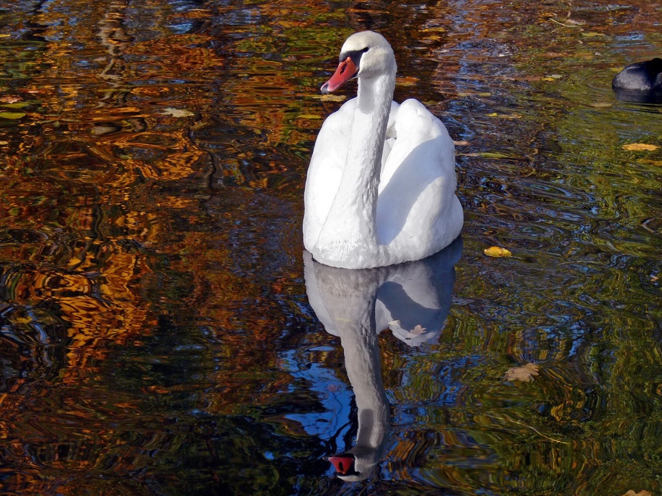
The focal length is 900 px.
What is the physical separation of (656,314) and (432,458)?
1986mm

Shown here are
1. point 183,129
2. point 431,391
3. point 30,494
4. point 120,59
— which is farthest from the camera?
point 120,59

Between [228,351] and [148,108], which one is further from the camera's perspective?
[148,108]

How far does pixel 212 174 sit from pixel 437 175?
2084 millimetres

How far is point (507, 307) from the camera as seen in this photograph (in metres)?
5.06

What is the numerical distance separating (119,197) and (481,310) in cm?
300

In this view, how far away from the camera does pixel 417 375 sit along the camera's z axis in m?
4.35

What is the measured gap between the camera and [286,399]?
4117 millimetres

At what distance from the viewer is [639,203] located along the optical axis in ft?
21.7

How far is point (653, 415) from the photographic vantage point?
4.01 metres

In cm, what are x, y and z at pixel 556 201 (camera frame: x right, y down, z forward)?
(168, -35, 668)

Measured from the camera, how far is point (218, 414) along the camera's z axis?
3982 millimetres

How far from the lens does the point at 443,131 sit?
20.5ft

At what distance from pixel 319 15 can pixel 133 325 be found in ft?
31.7

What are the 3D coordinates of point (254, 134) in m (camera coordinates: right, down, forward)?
(-0.70, -1.04, 8.15)

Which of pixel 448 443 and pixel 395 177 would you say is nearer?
pixel 448 443

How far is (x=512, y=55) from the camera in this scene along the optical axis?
441 inches

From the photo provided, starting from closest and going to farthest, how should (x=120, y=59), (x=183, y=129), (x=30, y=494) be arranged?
1. (x=30, y=494)
2. (x=183, y=129)
3. (x=120, y=59)

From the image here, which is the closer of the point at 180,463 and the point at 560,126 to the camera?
the point at 180,463

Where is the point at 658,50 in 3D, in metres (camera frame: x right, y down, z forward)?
(4.22, -2.55, 11.55)

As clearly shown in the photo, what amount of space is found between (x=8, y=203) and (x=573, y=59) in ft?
23.6

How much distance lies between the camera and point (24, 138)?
7.93m

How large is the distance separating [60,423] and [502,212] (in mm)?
3712
